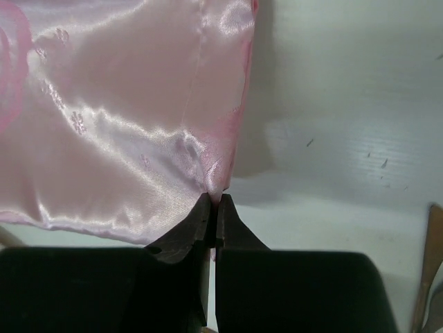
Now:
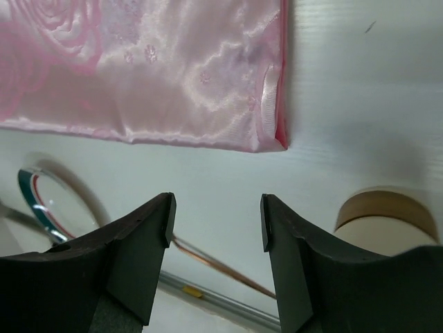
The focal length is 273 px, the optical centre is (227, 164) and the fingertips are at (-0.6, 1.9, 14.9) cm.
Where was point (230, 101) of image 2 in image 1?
[175, 193]
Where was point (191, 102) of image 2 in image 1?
[127, 189]
